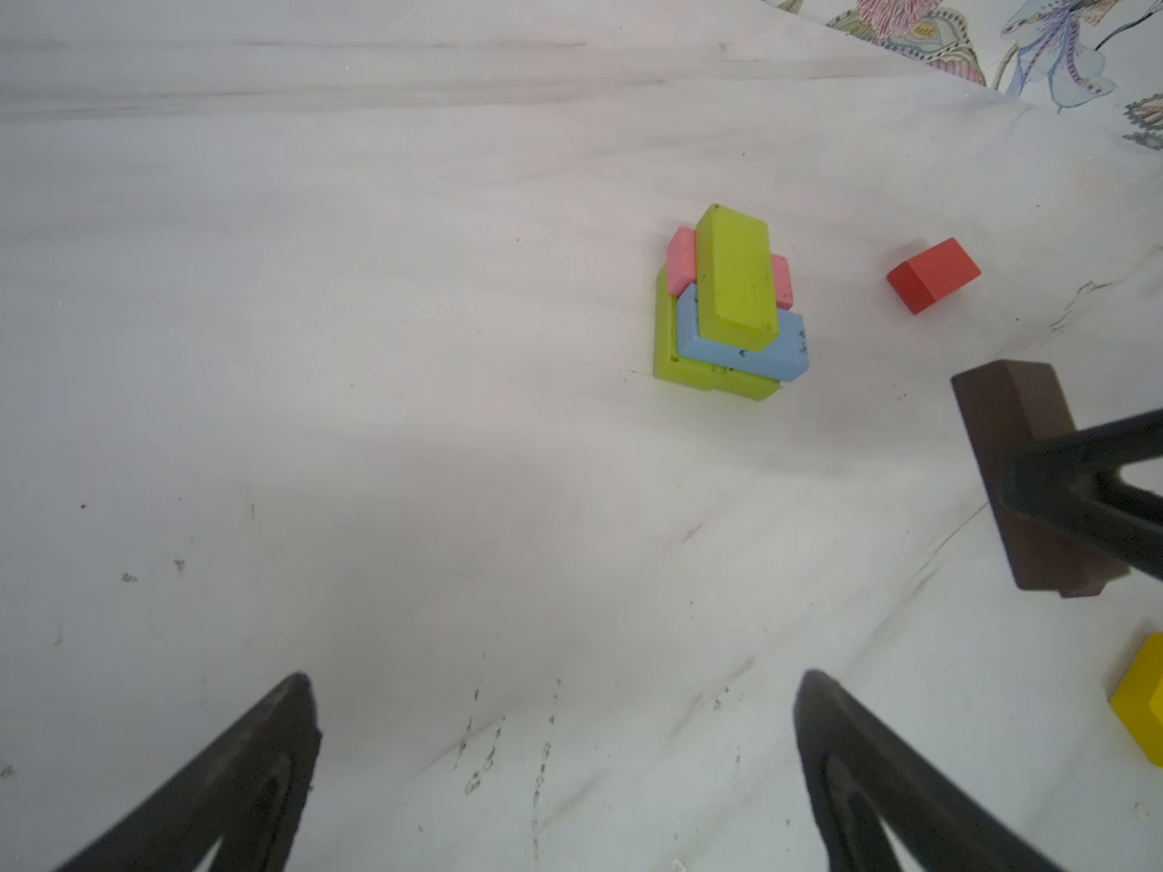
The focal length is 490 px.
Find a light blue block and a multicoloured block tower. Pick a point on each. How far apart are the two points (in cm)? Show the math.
Light blue block: pixel (780, 361), depth ≈ 22.4 cm
Multicoloured block tower: pixel (732, 340), depth ≈ 21.2 cm
Gap in the image plane ≈ 2.7 cm
Depth gap = 22.4 - 21.2 = 1.2 cm
Distance = √(gap in the image plane² + depth gap²) = √(2.7² + 1.2²) = 3.0 cm
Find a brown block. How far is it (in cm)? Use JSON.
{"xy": [1012, 404], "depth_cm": 13.8}
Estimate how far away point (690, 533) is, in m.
0.212
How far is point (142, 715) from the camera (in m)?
0.143
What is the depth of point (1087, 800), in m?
0.216
